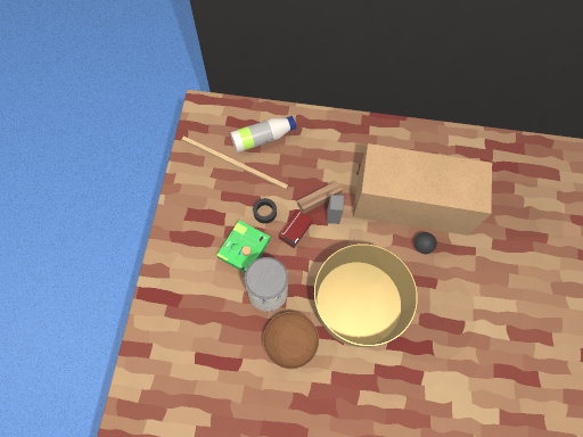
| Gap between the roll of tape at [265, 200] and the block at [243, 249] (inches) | 0.9 |
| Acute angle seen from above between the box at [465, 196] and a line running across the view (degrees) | 10 |
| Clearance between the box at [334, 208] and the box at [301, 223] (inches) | 1.2 |
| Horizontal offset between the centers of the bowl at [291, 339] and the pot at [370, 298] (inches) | 5.7 |
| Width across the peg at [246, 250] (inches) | 0.6 |
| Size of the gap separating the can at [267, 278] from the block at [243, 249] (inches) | 0.5 |
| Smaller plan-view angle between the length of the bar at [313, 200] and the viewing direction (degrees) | 58 |
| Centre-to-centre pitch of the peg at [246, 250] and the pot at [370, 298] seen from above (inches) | 9.1 |
